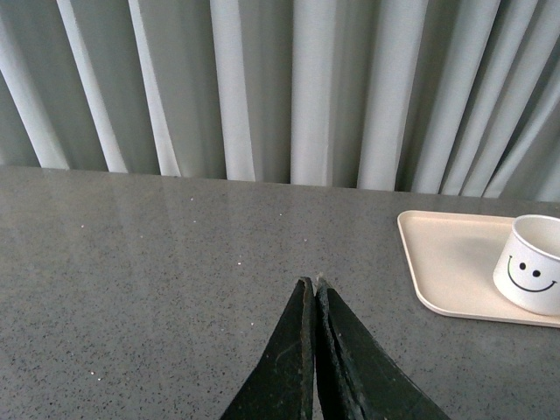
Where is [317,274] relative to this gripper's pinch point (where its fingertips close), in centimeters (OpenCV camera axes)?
(4.1, 5.7, 36.2)

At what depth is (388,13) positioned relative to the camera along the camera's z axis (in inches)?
20.18

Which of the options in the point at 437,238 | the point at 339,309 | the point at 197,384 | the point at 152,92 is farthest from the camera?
the point at 152,92

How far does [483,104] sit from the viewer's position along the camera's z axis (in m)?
0.550

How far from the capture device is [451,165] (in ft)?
2.091

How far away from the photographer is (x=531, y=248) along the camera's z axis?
378mm

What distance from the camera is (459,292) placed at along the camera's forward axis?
0.435 metres

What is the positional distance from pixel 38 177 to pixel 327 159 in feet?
1.939

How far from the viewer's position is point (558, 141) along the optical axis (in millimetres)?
595

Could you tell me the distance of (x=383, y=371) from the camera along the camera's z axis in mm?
65

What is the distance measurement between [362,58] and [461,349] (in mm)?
454

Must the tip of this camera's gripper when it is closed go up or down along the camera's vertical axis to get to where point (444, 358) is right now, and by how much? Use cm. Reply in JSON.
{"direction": "down", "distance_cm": 12.5}

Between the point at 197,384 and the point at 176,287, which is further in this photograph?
the point at 176,287

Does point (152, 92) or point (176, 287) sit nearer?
point (176, 287)

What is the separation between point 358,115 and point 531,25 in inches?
10.67

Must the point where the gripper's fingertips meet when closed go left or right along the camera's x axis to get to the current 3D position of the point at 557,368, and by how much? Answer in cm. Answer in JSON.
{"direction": "right", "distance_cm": 27.0}

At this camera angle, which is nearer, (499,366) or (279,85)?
(499,366)

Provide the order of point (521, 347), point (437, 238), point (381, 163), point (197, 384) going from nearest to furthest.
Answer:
point (197, 384)
point (521, 347)
point (437, 238)
point (381, 163)

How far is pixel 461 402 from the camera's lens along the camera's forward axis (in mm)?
316

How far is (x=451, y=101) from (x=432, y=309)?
0.350 m

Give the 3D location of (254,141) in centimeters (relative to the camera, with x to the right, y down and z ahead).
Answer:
(-4.6, -13.6, 64.5)

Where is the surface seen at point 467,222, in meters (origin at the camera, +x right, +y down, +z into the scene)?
(0.312, 0.013, 0.574)

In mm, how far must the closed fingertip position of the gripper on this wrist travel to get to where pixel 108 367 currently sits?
327

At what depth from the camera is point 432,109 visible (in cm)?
59.8

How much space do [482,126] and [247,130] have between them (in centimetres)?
39.7

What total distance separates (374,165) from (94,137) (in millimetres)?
574

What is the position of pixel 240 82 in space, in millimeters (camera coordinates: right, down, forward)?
(-65, -219, 575)
